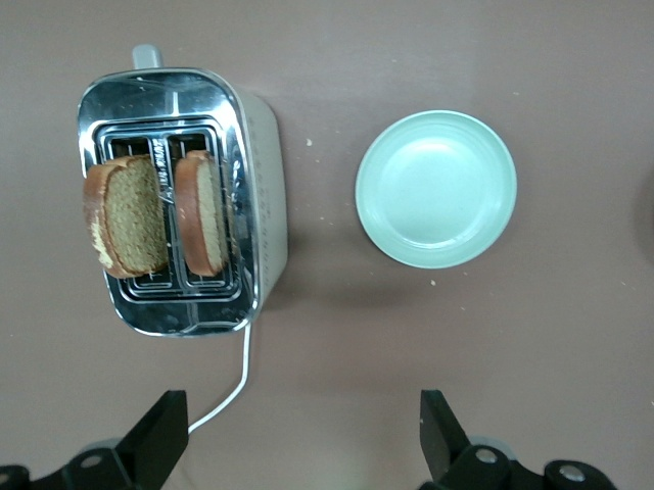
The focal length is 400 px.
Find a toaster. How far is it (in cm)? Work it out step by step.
Location: (165, 112)
Edges: (170, 68), (201, 335)
Span in pixels = √((201 − 170)² + (335 − 68)²) = 269 px
True span ≈ 24.4 cm
Distance = focal length × true span ÷ span in pixels = 400 × 24.4 ÷ 269 = 36.3 cm
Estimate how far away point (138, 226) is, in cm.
35.2
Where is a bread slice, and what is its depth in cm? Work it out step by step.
Location: (124, 213)
Edges: (115, 160), (132, 276)
Span in pixels = √((132 − 115)² + (276 − 160)²) = 117 px
True span ≈ 10.0 cm
Distance = focal length × true span ÷ span in pixels = 400 × 10.0 ÷ 117 = 34.2 cm
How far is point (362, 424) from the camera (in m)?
0.608
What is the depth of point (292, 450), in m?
0.627
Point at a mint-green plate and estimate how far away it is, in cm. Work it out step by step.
Location: (436, 184)
Edges: (356, 189), (516, 189)
Span in pixels = 516 − 356 = 160 px
True span ≈ 19.9 cm
Distance = focal length × true span ÷ span in pixels = 400 × 19.9 ÷ 160 = 49.7 cm
